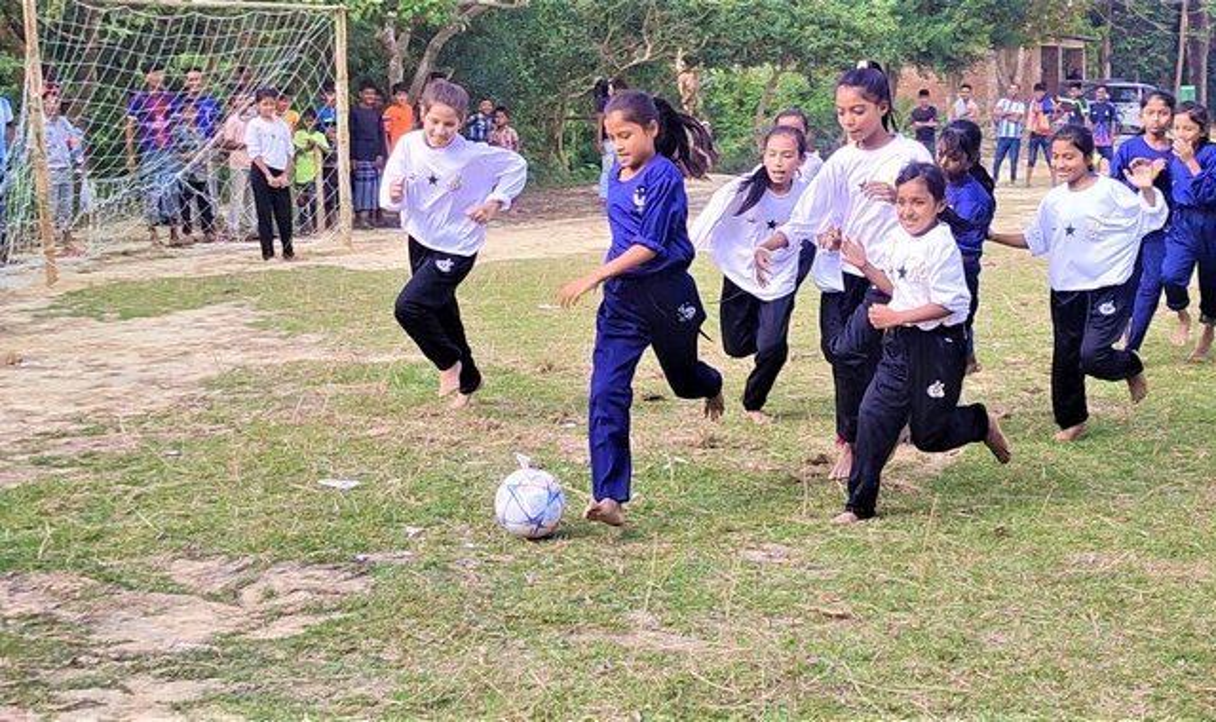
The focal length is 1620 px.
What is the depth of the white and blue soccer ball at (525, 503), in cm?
530.5
